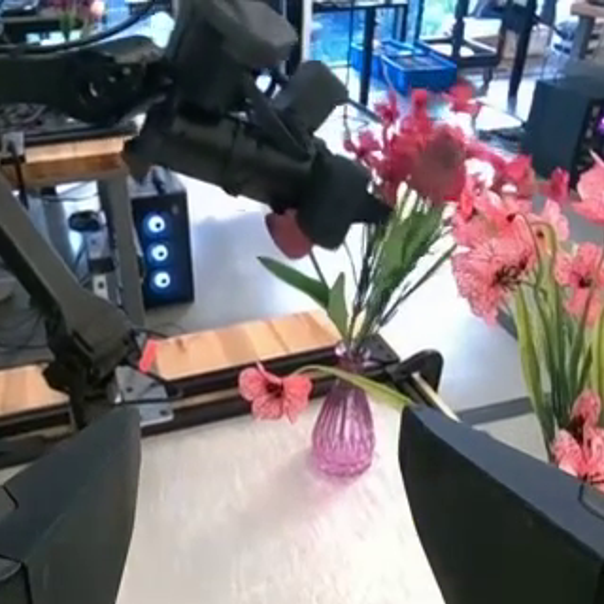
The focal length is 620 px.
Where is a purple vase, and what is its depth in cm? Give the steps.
Pixel: (344, 427)
Endpoints: (314, 429), (374, 429)
Span in the image = 374 − 314 = 60 px
Actual span ≈ 6.6 cm
Depth = focal length × actual span ÷ span in the image = 620 × 6.6 ÷ 60 = 68.2 cm
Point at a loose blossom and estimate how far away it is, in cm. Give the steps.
Pixel: (278, 391)
Endpoints: (238, 387), (308, 403)
Span in the image = √((308 − 238)² + (403 − 387)²) = 72 px
Actual span ≈ 3.6 cm
Depth = focal length × actual span ÷ span in the image = 620 × 3.6 ÷ 72 = 31.0 cm
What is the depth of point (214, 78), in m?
0.399
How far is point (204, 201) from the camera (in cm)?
342.9
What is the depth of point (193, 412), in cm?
73.9
